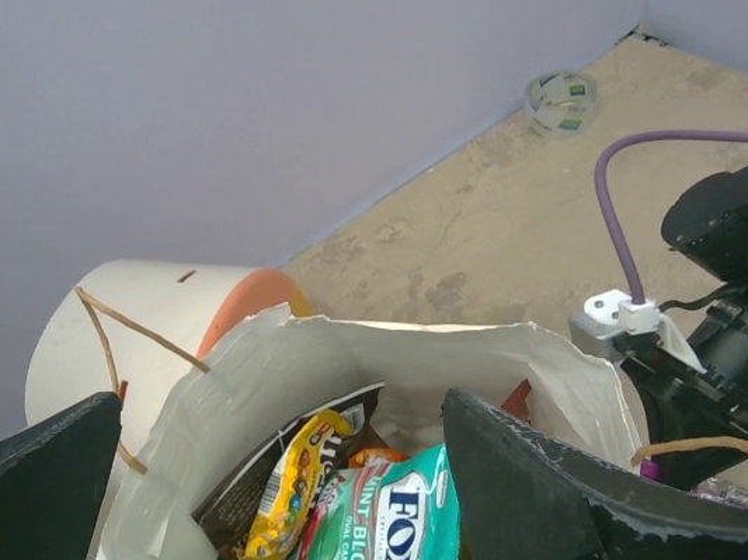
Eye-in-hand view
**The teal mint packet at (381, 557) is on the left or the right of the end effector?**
Right

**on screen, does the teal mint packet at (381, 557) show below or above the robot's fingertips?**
Below

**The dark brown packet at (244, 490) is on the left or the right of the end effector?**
Left

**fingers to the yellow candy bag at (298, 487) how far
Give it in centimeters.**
25.3 cm

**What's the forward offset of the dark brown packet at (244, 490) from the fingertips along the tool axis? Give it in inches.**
3.1 in

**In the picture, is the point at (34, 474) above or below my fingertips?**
Below

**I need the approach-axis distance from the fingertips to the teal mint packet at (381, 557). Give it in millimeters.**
29 mm

